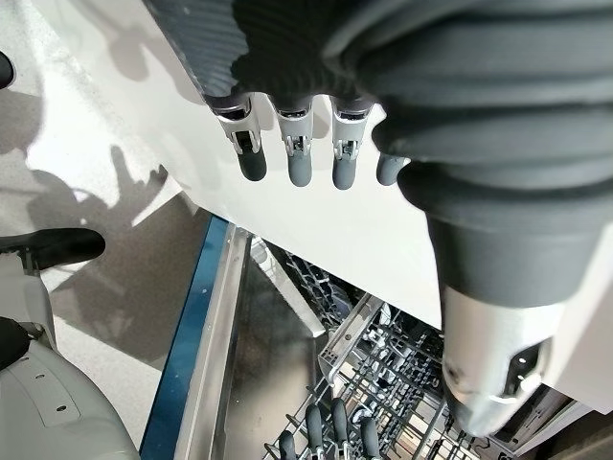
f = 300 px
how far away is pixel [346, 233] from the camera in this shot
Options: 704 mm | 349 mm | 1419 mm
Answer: 349 mm
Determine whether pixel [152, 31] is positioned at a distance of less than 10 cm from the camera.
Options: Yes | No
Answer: No
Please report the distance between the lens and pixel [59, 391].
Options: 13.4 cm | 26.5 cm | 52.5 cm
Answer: 26.5 cm
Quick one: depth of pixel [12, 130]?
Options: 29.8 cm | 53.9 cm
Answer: 53.9 cm
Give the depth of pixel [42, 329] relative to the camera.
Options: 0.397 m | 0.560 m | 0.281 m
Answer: 0.397 m
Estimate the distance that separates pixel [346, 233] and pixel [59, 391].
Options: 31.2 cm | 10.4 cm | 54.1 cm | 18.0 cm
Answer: 31.2 cm
